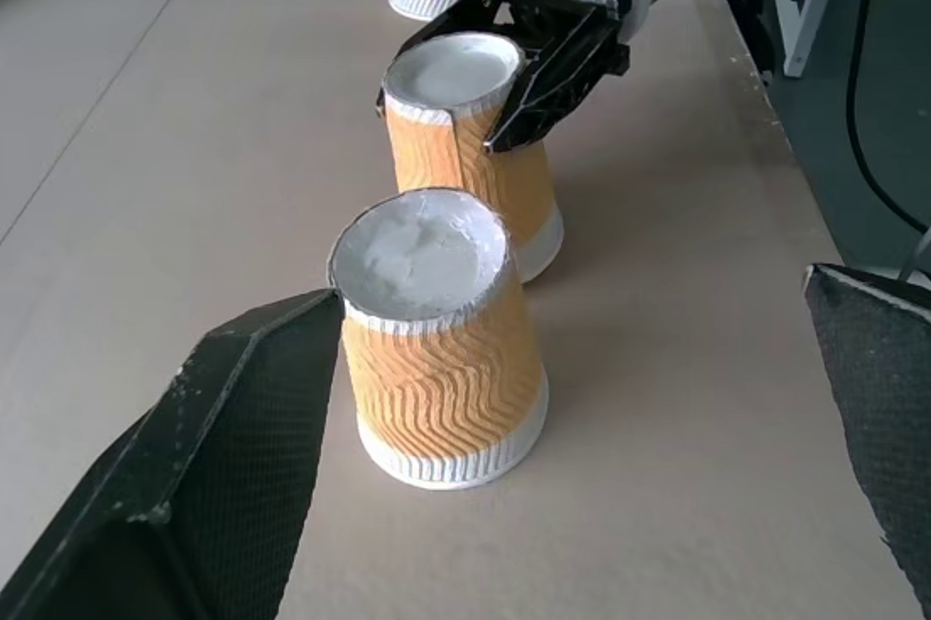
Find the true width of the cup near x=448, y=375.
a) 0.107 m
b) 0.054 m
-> b)
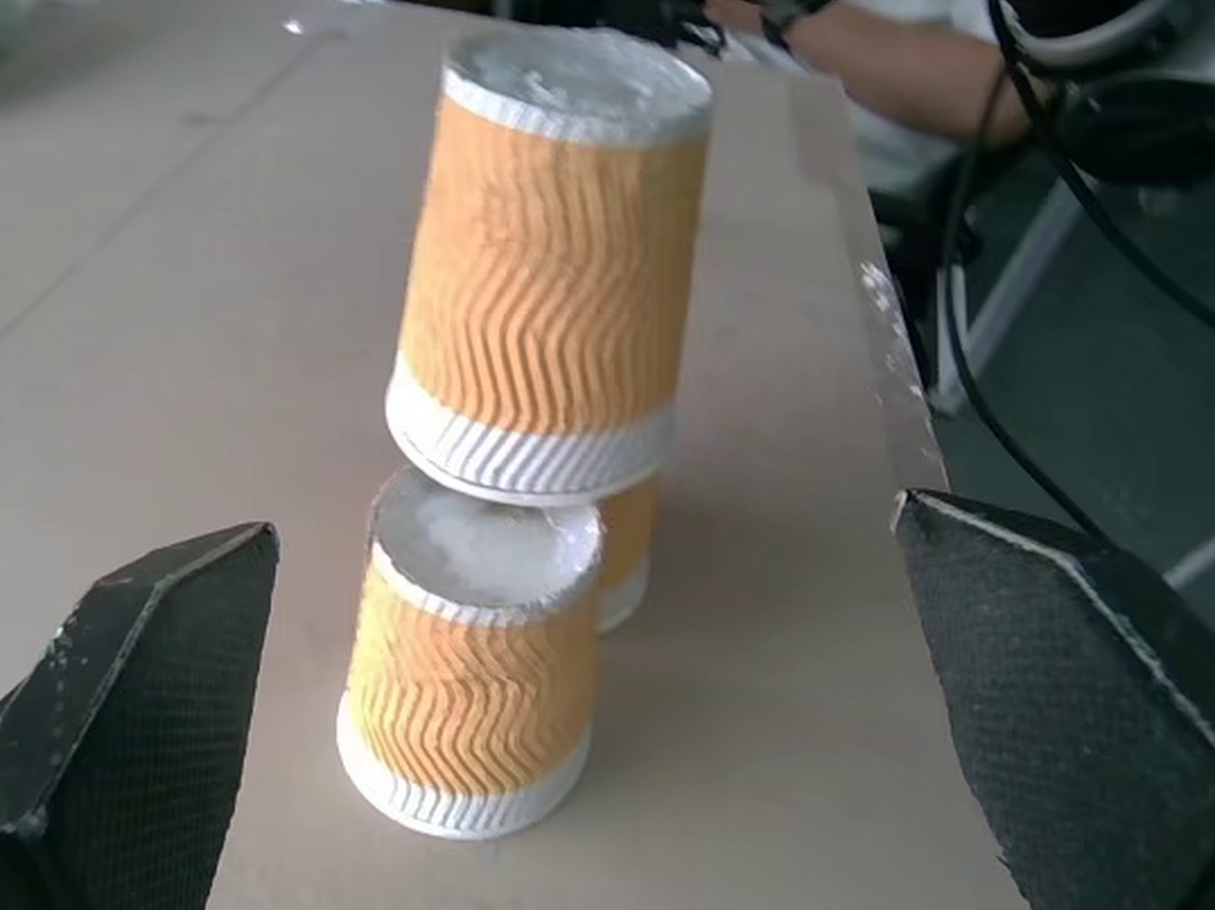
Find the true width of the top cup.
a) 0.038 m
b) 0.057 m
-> b)
